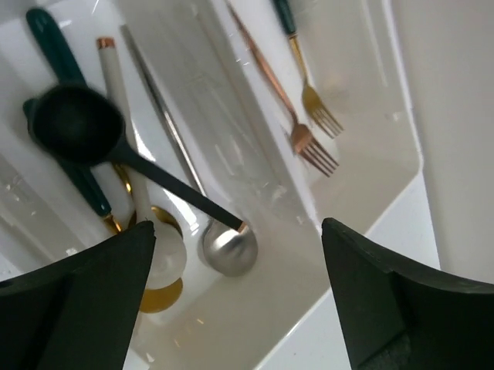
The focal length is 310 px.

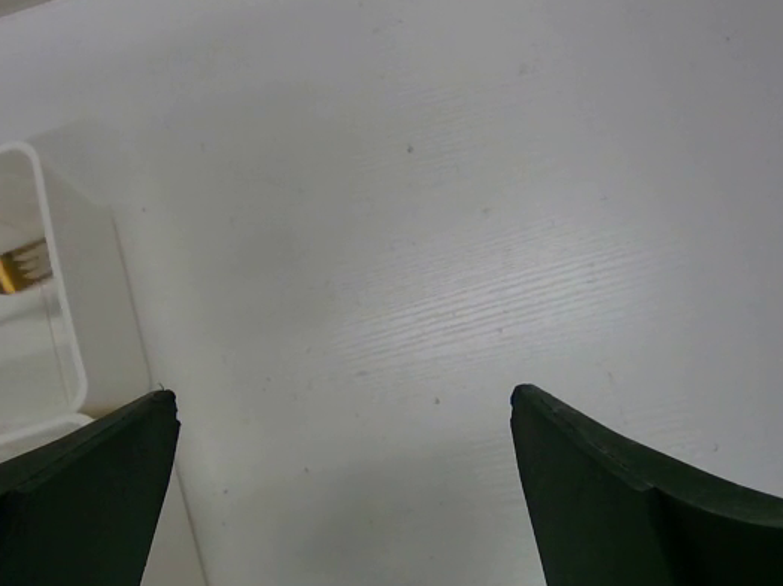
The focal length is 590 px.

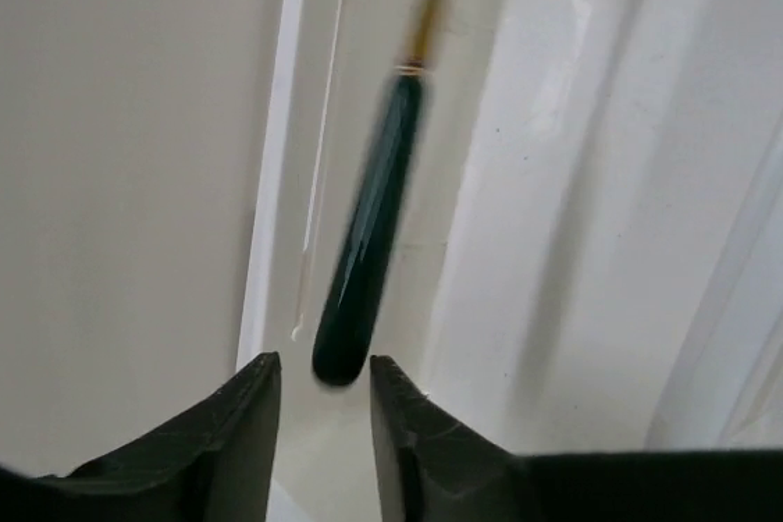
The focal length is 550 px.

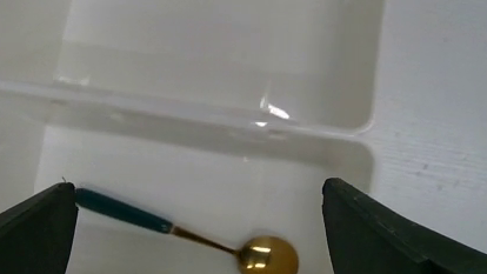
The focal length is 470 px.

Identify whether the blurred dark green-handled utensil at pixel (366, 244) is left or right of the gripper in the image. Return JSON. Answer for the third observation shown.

{"answer": "right"}

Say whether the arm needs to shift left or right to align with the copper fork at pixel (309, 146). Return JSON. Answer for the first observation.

{"answer": "right"}

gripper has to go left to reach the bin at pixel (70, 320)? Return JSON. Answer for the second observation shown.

{"answer": true}

